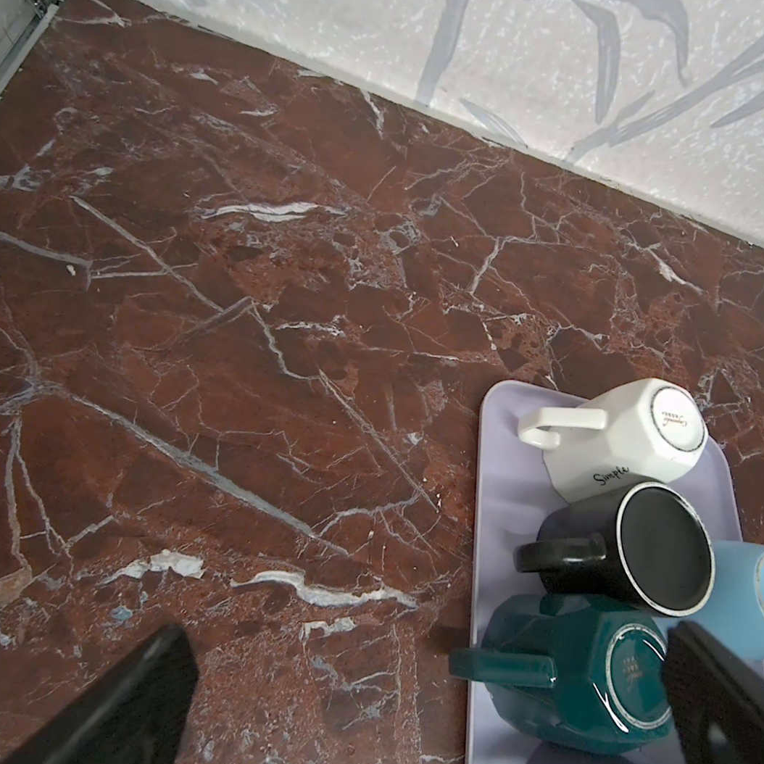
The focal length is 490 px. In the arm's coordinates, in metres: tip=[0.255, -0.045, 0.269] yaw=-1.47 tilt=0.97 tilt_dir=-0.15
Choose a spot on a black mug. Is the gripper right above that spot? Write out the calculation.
Black mug: at (621, 545)
Where the gripper would land: (285, 643)
Error right in the picture ≈ 0.193 m
Error up in the picture ≈ 0.050 m
Picture right, in the arm's axes = (cos(yaw), sin(yaw)) = (cos(-1.47), sin(-1.47)) = (0.101, -0.995)
Picture up, in the arm's axes = (-sin(yaw), cos(yaw)) = (0.995, 0.101)
Move = error right * picture right + error up * picture up = 0.193 * (0.101, -0.995) + 0.050 * (0.995, 0.101) = (0.069, -0.187) m
Target = tip + move = (0.255, -0.045) + (0.069, -0.187) = (0.324, -0.232) m
Distance to move = sqrt(0.069^2 + (-0.187)^2) = 0.199 m
Lined up (within 0.02 m)? 0.199 >= 0.02, so no
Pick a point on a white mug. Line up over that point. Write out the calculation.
White mug: at (630, 436)
Where the gripper would land: (285, 643)
Error right in the picture ≈ 0.214 m
Error up in the picture ≈ 0.120 m
Picture right, in the arm's axes = (cos(yaw), sin(yaw)) = (cos(-1.47), sin(-1.47)) = (0.101, -0.995)
Picture up, in the arm's axes = (-sin(yaw), cos(yaw)) = (0.995, 0.101)
Move = error right * picture right + error up * picture up = 0.214 * (0.101, -0.995) + 0.120 * (0.995, 0.101) = (0.141, -0.201) m
Target = tip + move = (0.255, -0.045) + (0.141, -0.201) = (0.396, -0.246) m
Distance to move = sqrt(0.141^2 + (-0.201)^2) = 0.246 m
Already lined up (within 0.02 m)? 0.246 >= 0.02, so no
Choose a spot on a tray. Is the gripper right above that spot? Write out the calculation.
Tray: at (520, 496)
Where the gripper would land: (285, 643)
Error right in the picture ≈ 0.179 m
Error up in the picture ≈ 0.100 m
Picture right, in the arm's axes = (cos(yaw), sin(yaw)) = (cos(-1.47), sin(-1.47)) = (0.101, -0.995)
Picture up, in the arm's axes = (-sin(yaw), cos(yaw)) = (0.995, 0.101)
Move = error right * picture right + error up * picture up = 0.179 * (0.101, -0.995) + 0.100 * (0.995, 0.101) = (0.118, -0.168) m
Target = tip + move = (0.255, -0.045) + (0.118, -0.168) = (0.373, -0.213) m
Distance to move = sqrt(0.118^2 + (-0.168)^2) = 0.205 m
Lined up (within 0.02 m)? 0.205 >= 0.02, so no
